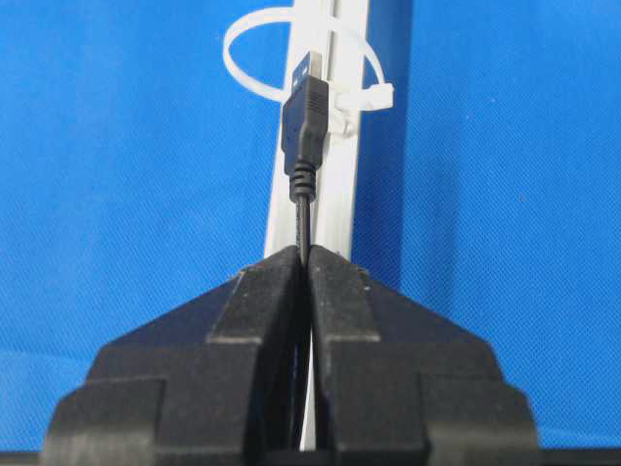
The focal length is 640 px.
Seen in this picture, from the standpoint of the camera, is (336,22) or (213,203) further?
(213,203)

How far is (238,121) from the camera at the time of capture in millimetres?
264

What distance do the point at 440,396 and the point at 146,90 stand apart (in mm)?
226

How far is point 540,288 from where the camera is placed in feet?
0.81

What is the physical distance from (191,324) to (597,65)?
0.26m

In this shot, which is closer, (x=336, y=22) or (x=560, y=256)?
(x=336, y=22)

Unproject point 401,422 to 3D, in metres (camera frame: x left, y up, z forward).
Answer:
(-0.010, -0.020, 0.067)

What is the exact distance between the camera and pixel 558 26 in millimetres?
290

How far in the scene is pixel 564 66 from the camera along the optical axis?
28.3cm

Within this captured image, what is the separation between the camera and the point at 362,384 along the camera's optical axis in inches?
2.86

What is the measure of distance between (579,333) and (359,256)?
0.09 metres

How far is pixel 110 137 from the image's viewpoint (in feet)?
0.85

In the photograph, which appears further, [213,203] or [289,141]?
[213,203]

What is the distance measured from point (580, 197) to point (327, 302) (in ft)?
0.64

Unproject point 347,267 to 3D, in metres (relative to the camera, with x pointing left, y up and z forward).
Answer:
(-0.008, -0.007, 0.129)

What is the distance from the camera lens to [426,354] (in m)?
0.08

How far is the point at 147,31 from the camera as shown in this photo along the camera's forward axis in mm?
277

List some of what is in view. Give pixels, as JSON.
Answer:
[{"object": "wire", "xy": [302, 209]}]
